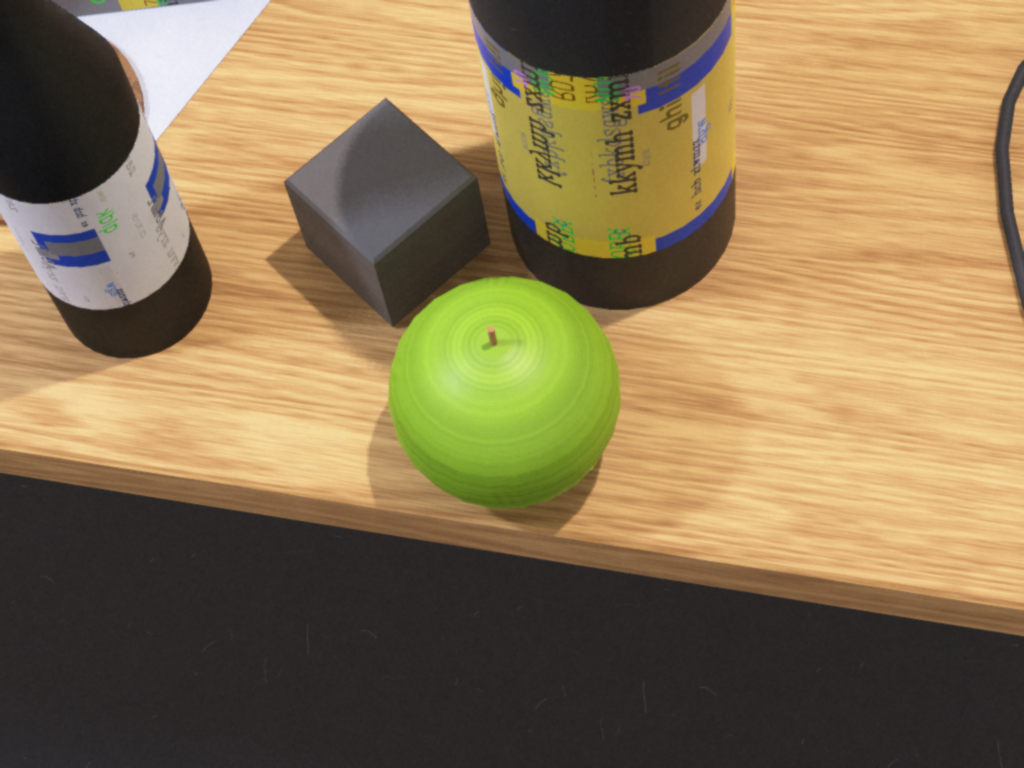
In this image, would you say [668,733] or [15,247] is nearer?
[15,247]

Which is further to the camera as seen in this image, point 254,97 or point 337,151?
point 254,97

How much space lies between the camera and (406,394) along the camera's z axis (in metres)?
0.749

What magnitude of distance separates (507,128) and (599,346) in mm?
81

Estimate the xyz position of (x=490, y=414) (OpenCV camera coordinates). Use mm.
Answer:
(-7, 10, 733)

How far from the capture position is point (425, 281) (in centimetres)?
82.4

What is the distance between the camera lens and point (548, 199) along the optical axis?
766mm

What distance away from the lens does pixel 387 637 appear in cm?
154.0

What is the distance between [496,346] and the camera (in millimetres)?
738

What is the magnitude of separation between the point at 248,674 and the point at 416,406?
83.0 centimetres

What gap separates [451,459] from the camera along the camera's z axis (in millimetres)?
743

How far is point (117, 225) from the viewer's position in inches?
29.81

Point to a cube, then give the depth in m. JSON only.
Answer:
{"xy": [389, 211], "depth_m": 0.794}

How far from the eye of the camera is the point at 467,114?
0.871 m

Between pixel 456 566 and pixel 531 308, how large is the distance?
0.828m

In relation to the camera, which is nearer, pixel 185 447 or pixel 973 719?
pixel 185 447

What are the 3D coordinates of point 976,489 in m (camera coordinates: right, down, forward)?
(0.166, 0.038, 0.780)

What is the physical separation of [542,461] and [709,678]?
0.794 meters
